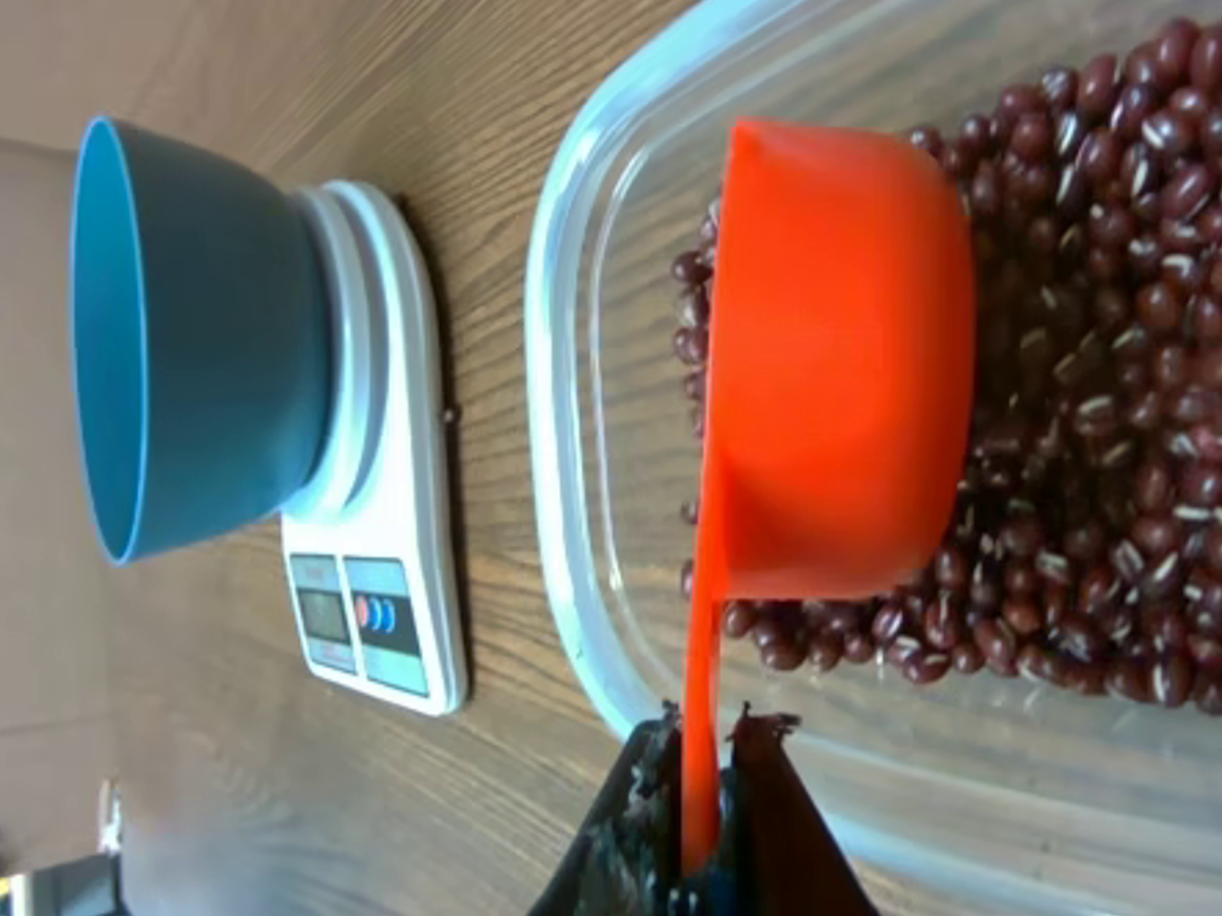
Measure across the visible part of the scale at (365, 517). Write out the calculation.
Real span ≈ 21.5 cm
Edge pixels: (340, 182), (382, 699)
Apparent span = sqrt((382 - 340)^2 + (699 - 182)^2) = 519 px
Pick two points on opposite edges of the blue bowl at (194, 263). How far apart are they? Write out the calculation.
Real span ≈ 13.9 cm
Edge pixels: (201, 153), (201, 539)
Apparent span = 539 - 153 = 386 px
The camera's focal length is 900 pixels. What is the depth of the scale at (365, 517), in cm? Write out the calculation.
Distance = focal length * real span / apparent span = 900 * 21.5 / 519 = 37.3 cm
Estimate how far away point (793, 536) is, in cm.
10.2
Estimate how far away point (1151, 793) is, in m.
0.158
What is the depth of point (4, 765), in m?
0.933
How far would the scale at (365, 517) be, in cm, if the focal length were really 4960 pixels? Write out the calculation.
Distance = focal length * real span / apparent span = 4960 * 21.5 / 519 = 205.5 cm
